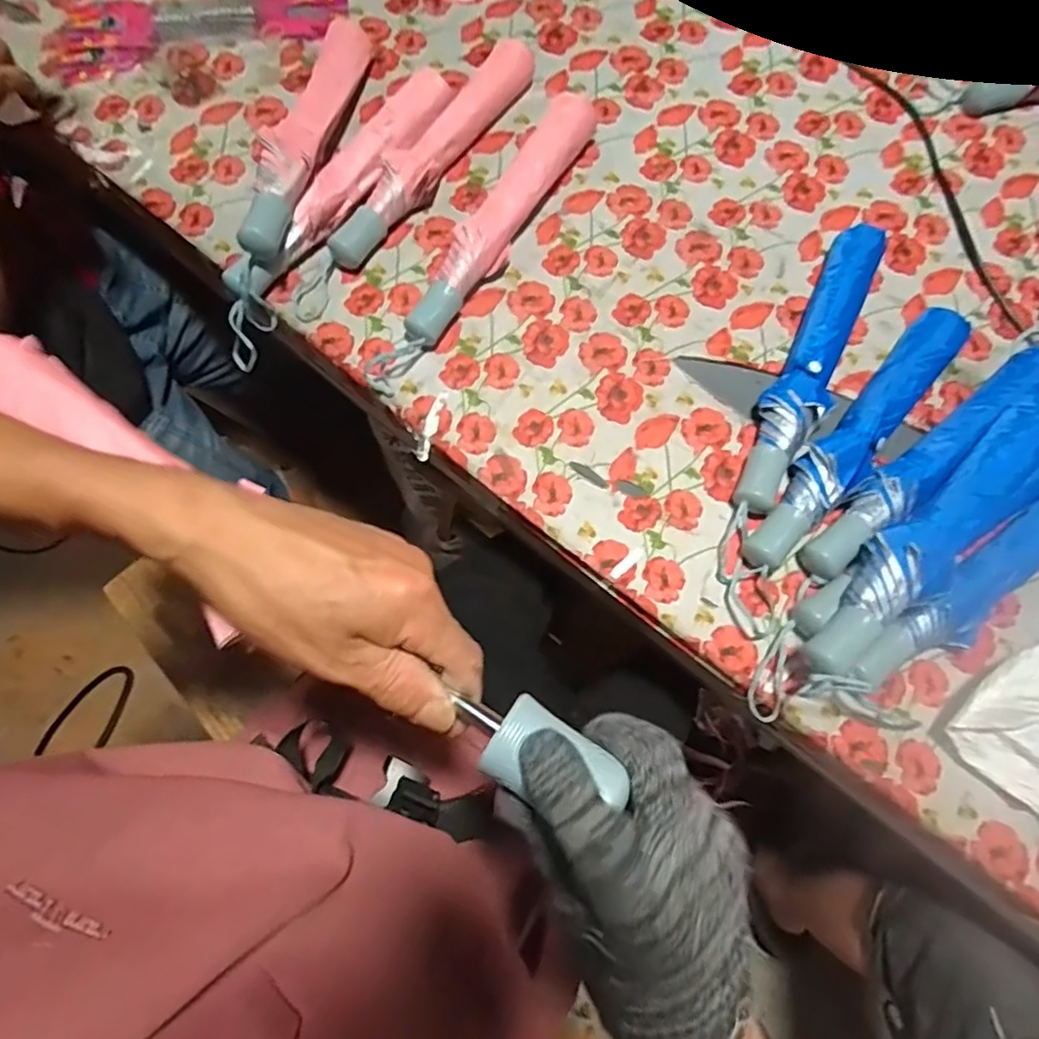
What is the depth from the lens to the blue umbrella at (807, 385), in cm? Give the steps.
Edges: (876, 227), (742, 508)
Actual size across the line of sight: about 31.8 cm
Apparent size = sqrt((876 - 742)^2 + (508 - 227)^2) = 311 px
Focal length: about 600 px
Distance from the camera = focal length * actual size / apparent size = 600 * 31.8 / 311 = 61.4 cm
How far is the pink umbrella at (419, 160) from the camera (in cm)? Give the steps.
Edges: (530, 50), (333, 258)
Actual size across the line of sight: about 32.4 cm
Apparent size = sqrt((530 - 333)^2 + (258 - 50)^2) = 286 px
Distance from the camera = focal length * actual size / apparent size = 600 * 32.4 / 286 = 68.0 cm
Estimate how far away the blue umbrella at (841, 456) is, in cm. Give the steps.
Edges: (961, 315), (748, 566)
Actual size across the line of sight: about 32.2 cm
Apparent size = sqrt((961 - 748)^2 + (566 - 315)^2) = 329 px
Distance from the camera = focal length * actual size / apparent size = 600 * 32.2 / 329 = 58.7 cm
